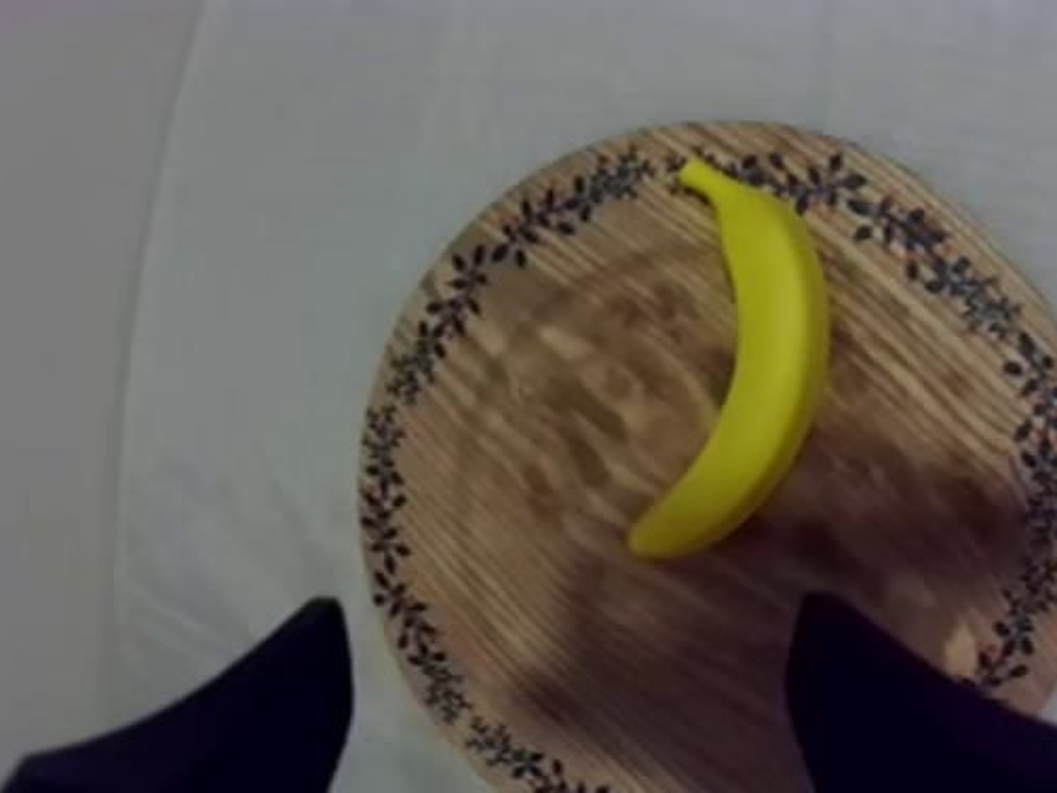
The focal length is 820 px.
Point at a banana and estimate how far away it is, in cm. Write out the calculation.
Position in the image: (752, 370)
Opposite edges: (714, 542), (763, 193)
Size in the image = √((763 - 714)² + (542 - 193)²) = 352 px
Physical size ≈ 13.8 cm
Depth = focal length · physical size / size in the image = 820 · 13.8 / 352 = 32.1 cm
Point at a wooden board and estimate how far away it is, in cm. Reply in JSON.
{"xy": [541, 422], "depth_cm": 36.6}
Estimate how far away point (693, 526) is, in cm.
31.5
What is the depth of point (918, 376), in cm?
29.4
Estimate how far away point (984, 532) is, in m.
0.28
